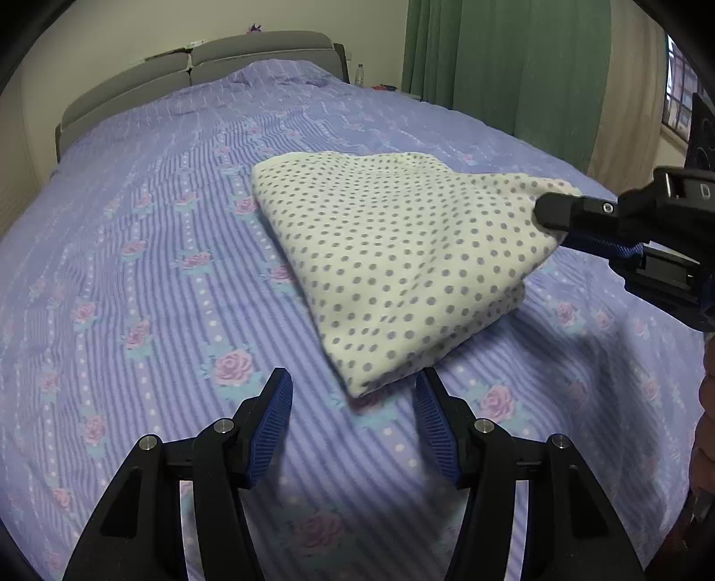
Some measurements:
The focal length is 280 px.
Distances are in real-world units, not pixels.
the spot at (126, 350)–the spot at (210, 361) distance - 0.060 m
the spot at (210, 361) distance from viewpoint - 0.128 m
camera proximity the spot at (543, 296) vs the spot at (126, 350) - The spot at (126, 350)
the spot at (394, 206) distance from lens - 0.151 m
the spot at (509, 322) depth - 0.147 m
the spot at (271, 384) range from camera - 0.101 m
